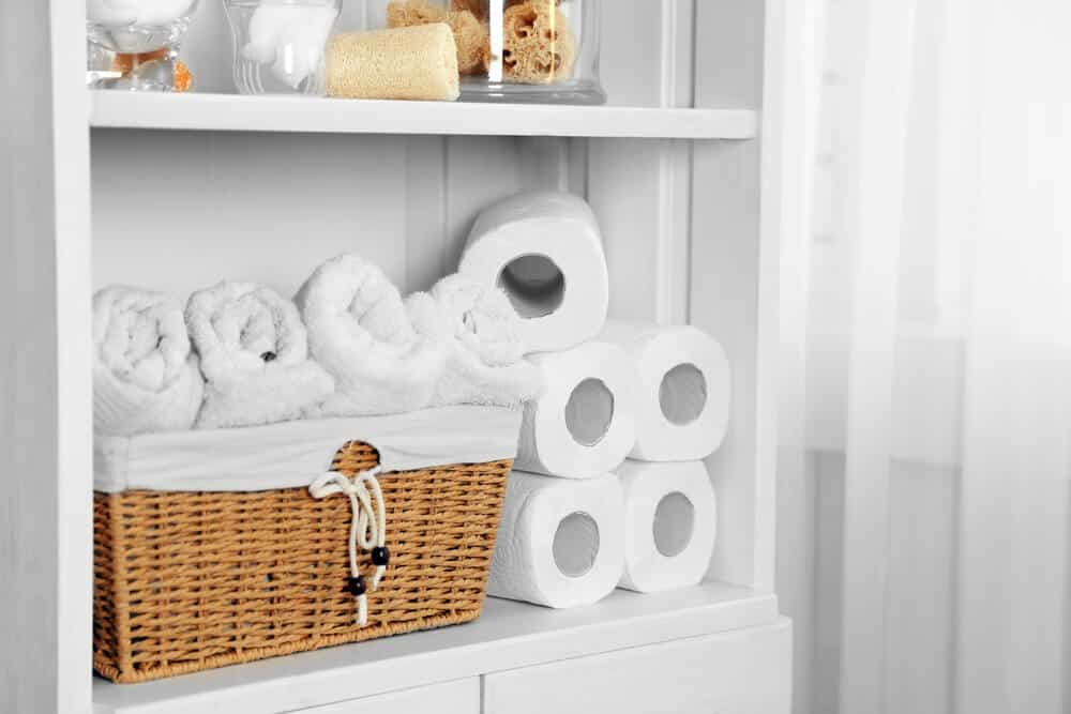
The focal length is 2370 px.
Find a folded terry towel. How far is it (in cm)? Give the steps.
Location: (366, 340)
Edges: (323, 263), (405, 411)
Size in pixels = sqrt((405 - 323)**2 + (411 - 263)**2) = 169 px
Real size ~ 11.8 cm
Depth = focal length * real size / size in pixels = 2370 * 11.8 / 169 = 165.5 cm
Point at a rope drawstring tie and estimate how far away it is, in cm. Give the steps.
Location: (360, 528)
Edges: (353, 476), (366, 622)
Size in pixels = sqrt((366 - 353)**2 + (622 - 476)**2) = 147 px
Real size ~ 10.3 cm
Depth = focal length * real size / size in pixels = 2370 * 10.3 / 147 = 166.1 cm
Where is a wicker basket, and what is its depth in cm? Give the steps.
Location: (283, 567)
Edges: (93, 603), (495, 529)
Size in pixels = sqrt((495 - 93)**2 + (603 - 529)**2) = 409 px
Real size ~ 28.4 cm
Depth = focal length * real size / size in pixels = 2370 * 28.4 / 409 = 164.6 cm
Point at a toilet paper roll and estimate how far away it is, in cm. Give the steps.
Location: (544, 266)
Edges: (504, 200), (588, 338)
Size in pixels = sqrt((588 - 504)**2 + (338 - 200)**2) = 162 px
Real size ~ 12.6 cm
Depth = focal length * real size / size in pixels = 2370 * 12.6 / 162 = 184.3 cm
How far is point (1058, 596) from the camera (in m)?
2.058
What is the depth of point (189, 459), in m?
1.591
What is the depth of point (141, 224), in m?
1.811
